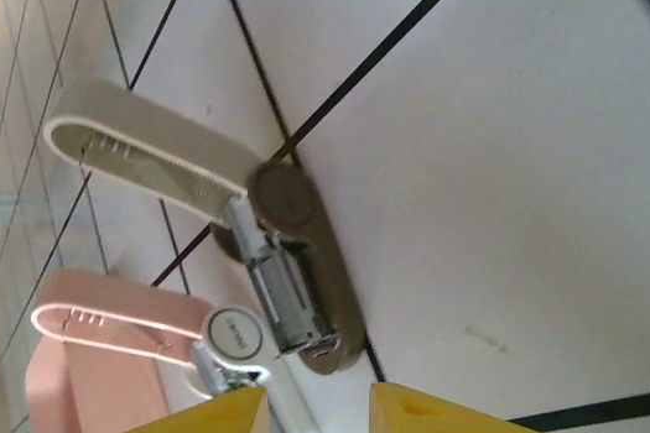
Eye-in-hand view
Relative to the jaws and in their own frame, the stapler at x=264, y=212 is 1.4 cm to the left, 1.4 cm up and 6.0 cm forward.
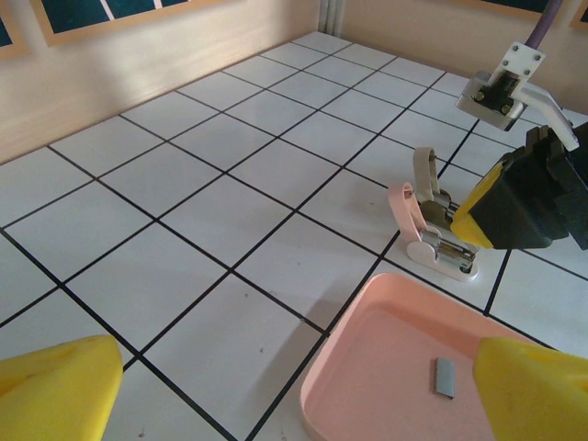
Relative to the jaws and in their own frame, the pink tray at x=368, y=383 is 5.3 cm to the right, 14.7 cm down and 11.3 cm forward.
